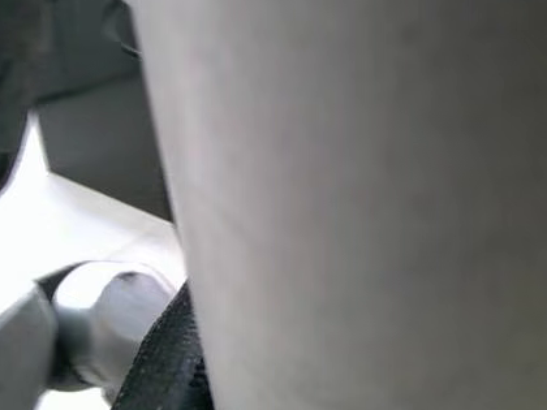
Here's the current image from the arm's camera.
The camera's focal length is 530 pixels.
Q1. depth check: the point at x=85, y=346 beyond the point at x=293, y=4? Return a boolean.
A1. True

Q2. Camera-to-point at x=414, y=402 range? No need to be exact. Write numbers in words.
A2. Six centimetres.

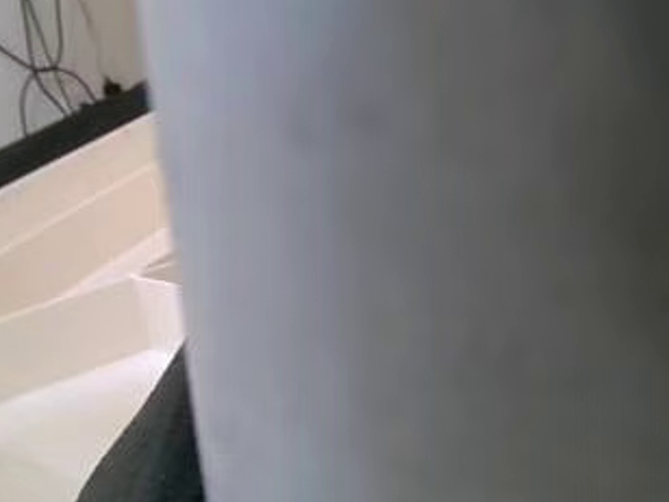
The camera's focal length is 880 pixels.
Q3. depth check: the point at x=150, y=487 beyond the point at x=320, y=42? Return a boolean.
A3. True

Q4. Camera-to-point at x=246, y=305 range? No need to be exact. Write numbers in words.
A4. Six centimetres.

